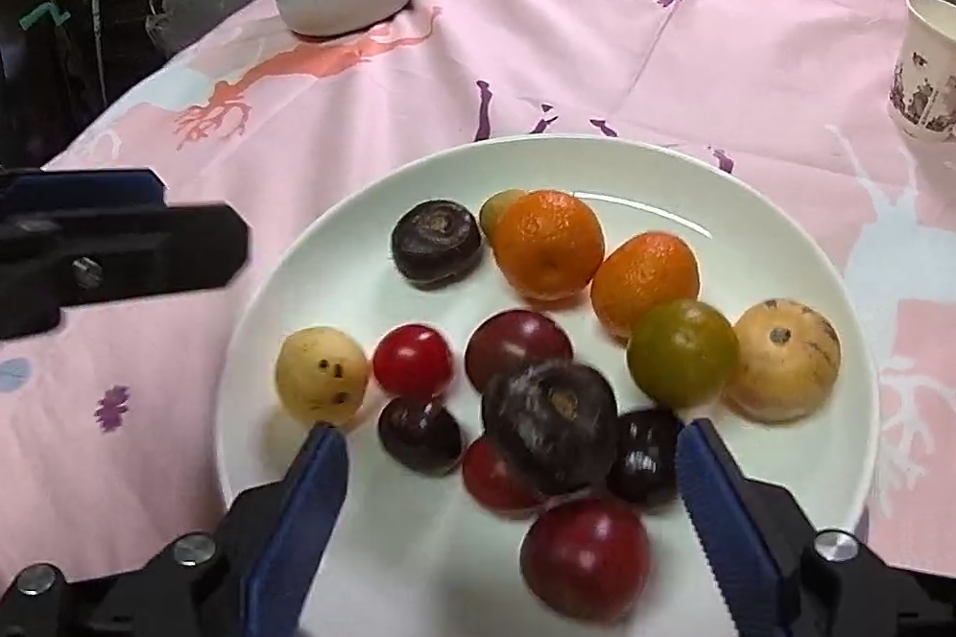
Input: Suppose a half-photo thumbnail must exclude the part of the white plate at x=836, y=307. Which half, right or left, should it show?
Output: left
Input: In a right-to-left scan of the image, is the white plate at x=836, y=307 met after or before the midpoint?
Output: before
